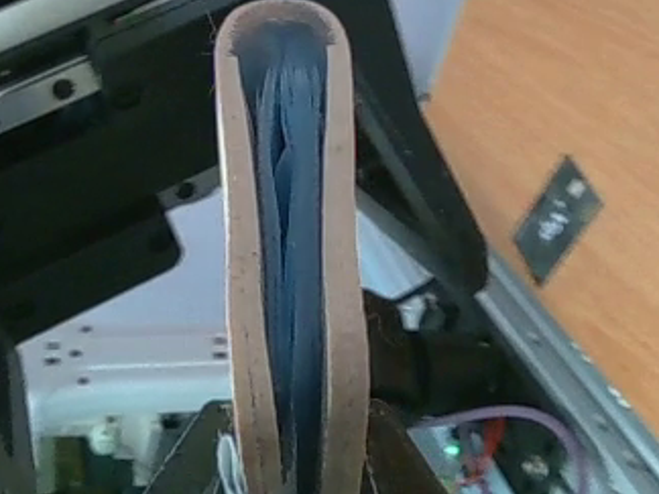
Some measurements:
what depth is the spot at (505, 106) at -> 632 millimeters
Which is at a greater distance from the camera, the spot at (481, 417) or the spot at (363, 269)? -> the spot at (363, 269)
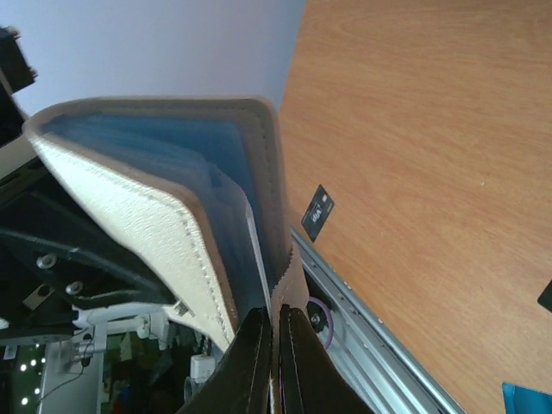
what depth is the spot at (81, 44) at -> 579 millimeters
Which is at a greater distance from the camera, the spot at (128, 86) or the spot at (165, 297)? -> the spot at (128, 86)
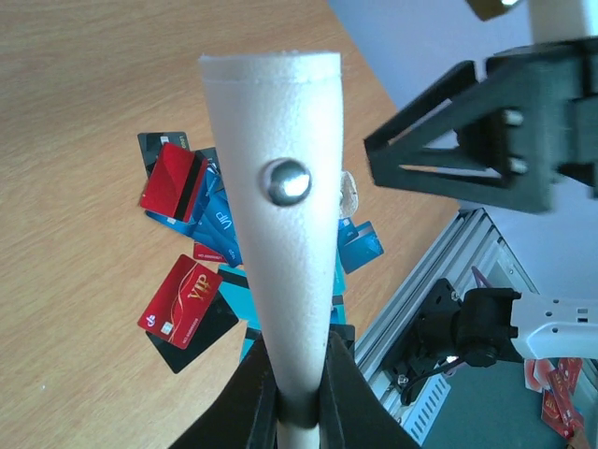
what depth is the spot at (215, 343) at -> 389 millimeters
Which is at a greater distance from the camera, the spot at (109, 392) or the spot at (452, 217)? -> the spot at (452, 217)
